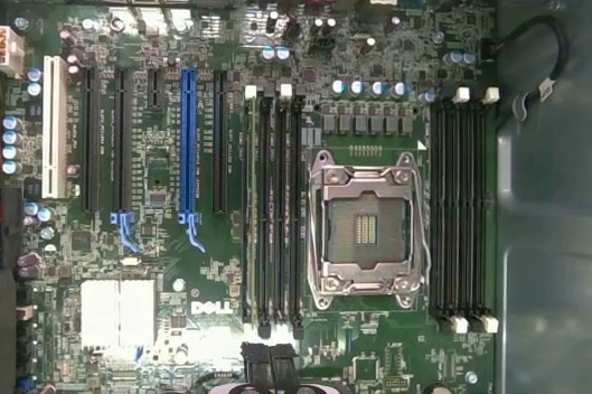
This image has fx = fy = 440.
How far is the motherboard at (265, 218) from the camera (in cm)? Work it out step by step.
True span ≈ 30.6 cm
Opposite edges: (25, 224), (494, 213)
Span in pixels = √((494 − 25)² + (224 − 213)²) = 469 px
Depth = focal length × true span / span in pixels = 440 × 30.6 / 469 = 28.7 cm
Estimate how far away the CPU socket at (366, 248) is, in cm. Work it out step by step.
True span ≈ 8.4 cm
Opposite edges: (364, 166), (368, 294)
Span in pixels = √((368 − 364)² + (294 − 166)²) = 128 px
Depth = focal length × true span / span in pixels = 440 × 8.4 / 128 = 28.9 cm
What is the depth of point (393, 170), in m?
0.290
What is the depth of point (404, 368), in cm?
29.4
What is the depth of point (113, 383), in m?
0.281
